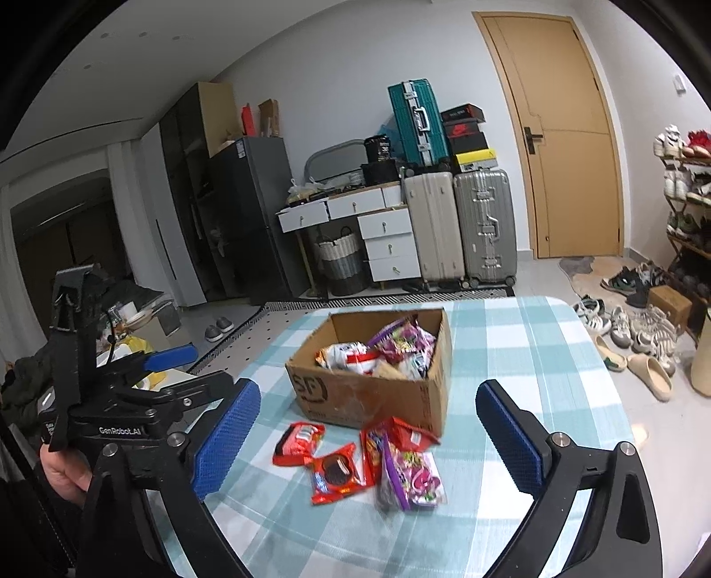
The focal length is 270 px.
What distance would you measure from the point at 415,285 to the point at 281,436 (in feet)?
5.825

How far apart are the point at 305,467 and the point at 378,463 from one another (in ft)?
0.364

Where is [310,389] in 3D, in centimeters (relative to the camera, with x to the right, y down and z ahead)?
(-8.0, 11.5, 36.3)

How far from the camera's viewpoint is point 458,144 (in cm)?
154.7

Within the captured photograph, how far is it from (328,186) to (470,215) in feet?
3.858

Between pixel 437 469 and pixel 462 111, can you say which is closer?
pixel 437 469

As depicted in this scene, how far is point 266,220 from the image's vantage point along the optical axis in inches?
77.72

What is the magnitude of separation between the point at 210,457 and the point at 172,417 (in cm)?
10.6

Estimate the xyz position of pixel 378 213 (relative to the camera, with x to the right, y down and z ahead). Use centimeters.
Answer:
(7.3, -64.8, 181.7)

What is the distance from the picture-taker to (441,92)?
5.343 ft

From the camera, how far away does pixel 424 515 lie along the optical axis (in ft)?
0.746

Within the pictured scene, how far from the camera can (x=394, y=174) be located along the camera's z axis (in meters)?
1.724

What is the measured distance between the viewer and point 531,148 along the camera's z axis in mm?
1634

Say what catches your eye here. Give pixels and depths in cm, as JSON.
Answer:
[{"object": "blue checked tablecloth", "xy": [525, 351], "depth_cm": 42.3}, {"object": "red cookie pack", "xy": [334, 478], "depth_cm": 26.8}, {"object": "dark fridge", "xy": [249, 218], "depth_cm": 201.3}, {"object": "purple candy bag", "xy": [411, 478], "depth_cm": 22.4}, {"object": "cardboard box", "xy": [369, 394], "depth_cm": 32.1}, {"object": "orange-red pack", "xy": [407, 438], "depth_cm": 28.0}]

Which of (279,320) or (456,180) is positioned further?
(279,320)

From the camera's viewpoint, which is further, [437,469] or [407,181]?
[407,181]

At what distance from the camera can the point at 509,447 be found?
0.079 meters

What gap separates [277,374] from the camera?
0.543 m
